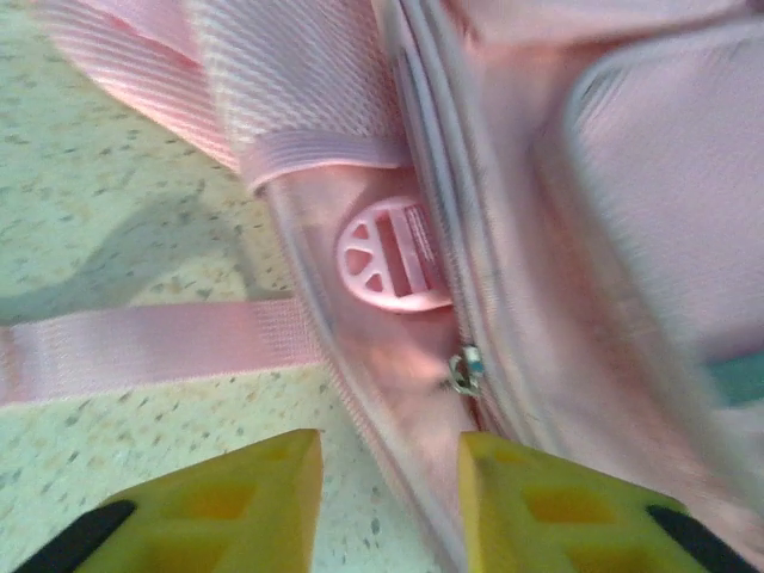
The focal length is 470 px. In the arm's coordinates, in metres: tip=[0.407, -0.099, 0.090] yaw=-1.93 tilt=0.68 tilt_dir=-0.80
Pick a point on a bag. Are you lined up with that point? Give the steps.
Bag: pixel (505, 287)
Going straight down, the gripper lands at: (317, 408)
Gap right in the image ≈ 0.037 m
Gap up in the image ≈ 0.037 m
Image right, in the arm's axes = (cos(yaw), sin(yaw)) = (cos(-1.93), sin(-1.93)) = (-0.352, -0.936)
Image up, in the arm's axes = (-sin(yaw), cos(yaw)) = (0.936, -0.352)
Move = gap right * image right + gap up * image up = 0.037 * (-0.352, -0.936) + 0.037 * (0.936, -0.352) = (0.022, -0.048) m
Goal = tip + move = (0.407, -0.099) + (0.022, -0.048) = (0.429, -0.147) m
Distance to move = sqrt(0.022^2 + (-0.048)^2) = 0.053 m
Lined up (within 0.02 m)? 0.053 >= 0.02, so no
